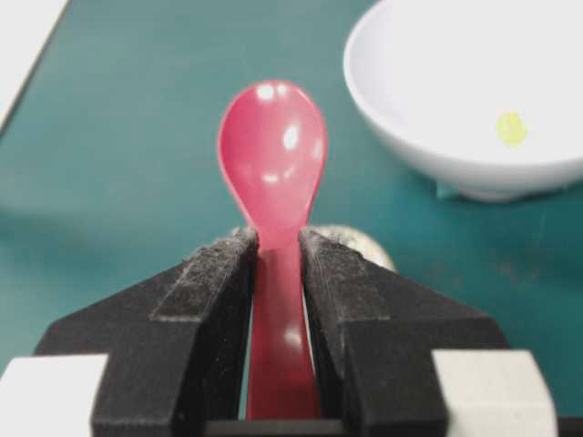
How far away does the point at (512, 127) sit from the point where this was shot? Give it in m. Roughly 0.321 m from the viewpoint.
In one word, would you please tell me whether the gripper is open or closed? Closed
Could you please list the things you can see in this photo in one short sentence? There is a pinkish-red spoon, a black gripper with white parts, a white rounded dish with a yellow spot, and a pale round object on a teal surface.
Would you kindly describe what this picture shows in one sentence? A black gripper holds a shiny pinkish-red spoon upright in view above a teal surface, with a white rounded dish at the upper right and a pale round object partly hidden behind the gripper.
